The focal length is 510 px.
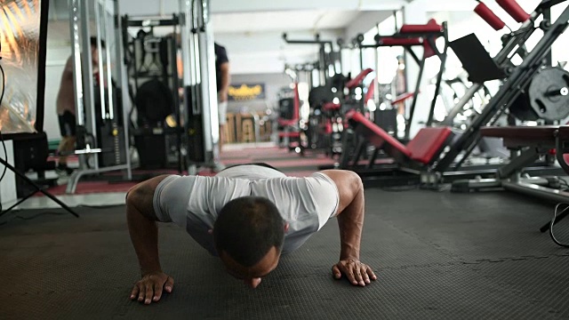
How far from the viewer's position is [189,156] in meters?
5.00

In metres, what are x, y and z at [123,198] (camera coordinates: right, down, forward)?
(-1.22, 0.29, 3.90)

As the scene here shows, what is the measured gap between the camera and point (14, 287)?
1.75 m

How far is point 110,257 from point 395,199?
2053 millimetres

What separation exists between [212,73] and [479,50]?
259cm

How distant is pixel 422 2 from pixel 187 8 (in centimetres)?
422

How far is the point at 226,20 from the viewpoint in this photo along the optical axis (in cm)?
1060

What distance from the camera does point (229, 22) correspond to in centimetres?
1096

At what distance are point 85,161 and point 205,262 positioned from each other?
316cm

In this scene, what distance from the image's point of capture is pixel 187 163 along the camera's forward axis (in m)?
5.11

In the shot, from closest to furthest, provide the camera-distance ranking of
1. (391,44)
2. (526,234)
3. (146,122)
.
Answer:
(526,234) < (391,44) < (146,122)

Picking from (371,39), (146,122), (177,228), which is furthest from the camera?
(371,39)

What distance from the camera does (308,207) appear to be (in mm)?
1353

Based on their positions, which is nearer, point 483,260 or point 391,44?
point 483,260

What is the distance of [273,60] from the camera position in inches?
631

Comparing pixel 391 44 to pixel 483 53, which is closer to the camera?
pixel 483 53

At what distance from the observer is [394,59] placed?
9781 mm

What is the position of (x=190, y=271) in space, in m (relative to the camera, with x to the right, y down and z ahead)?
(-0.34, 0.41, 1.87)

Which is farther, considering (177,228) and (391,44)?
(391,44)

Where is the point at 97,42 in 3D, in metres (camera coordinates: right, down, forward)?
(-1.71, -1.08, 4.69)

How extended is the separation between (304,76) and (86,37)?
1340 centimetres

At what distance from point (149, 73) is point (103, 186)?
4.80 ft

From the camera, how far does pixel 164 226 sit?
2818 millimetres
